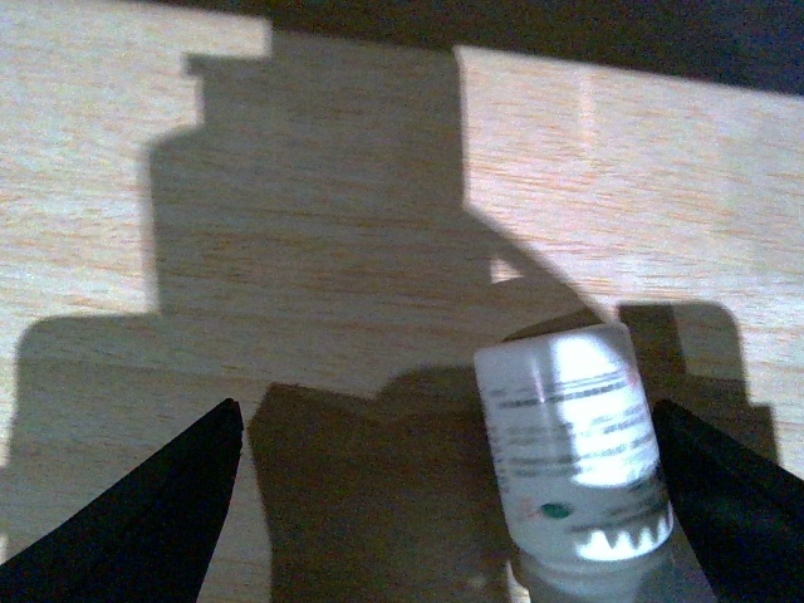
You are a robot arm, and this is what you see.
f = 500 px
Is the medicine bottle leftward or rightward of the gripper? right
